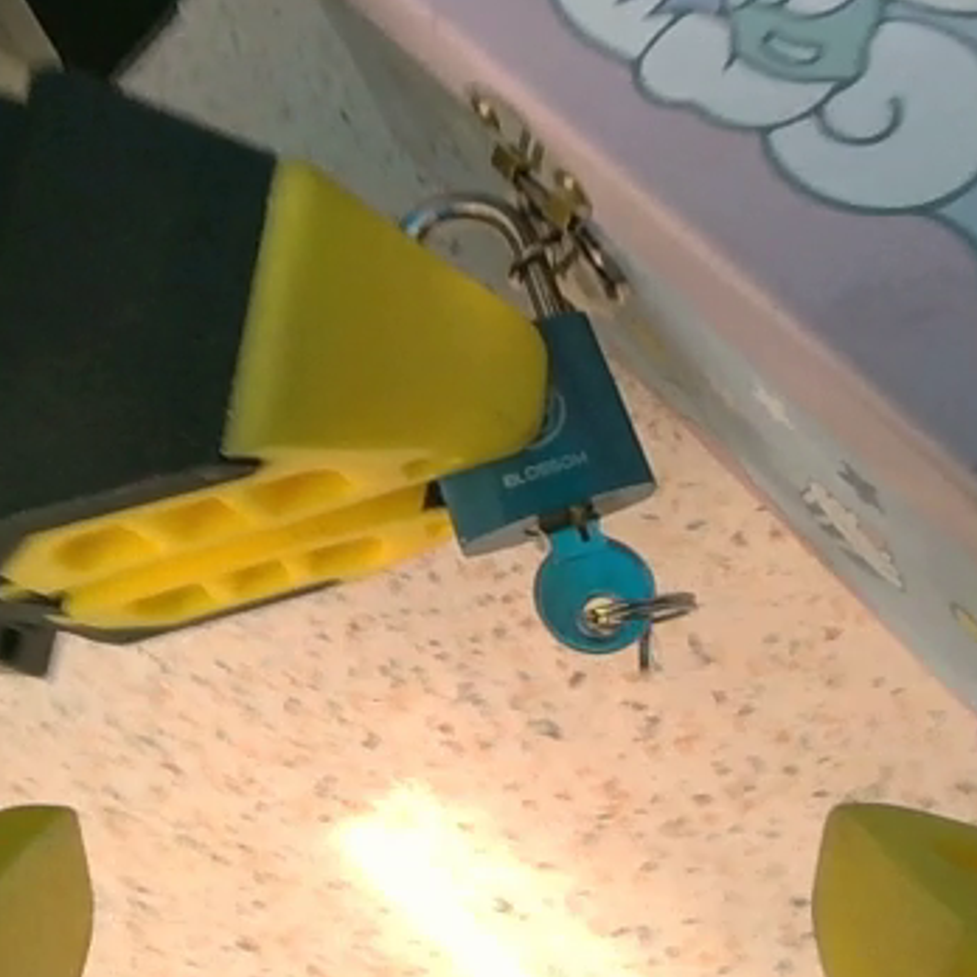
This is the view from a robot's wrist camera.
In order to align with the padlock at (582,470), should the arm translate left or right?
right
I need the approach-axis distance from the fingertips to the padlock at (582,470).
approximately 0.046 metres
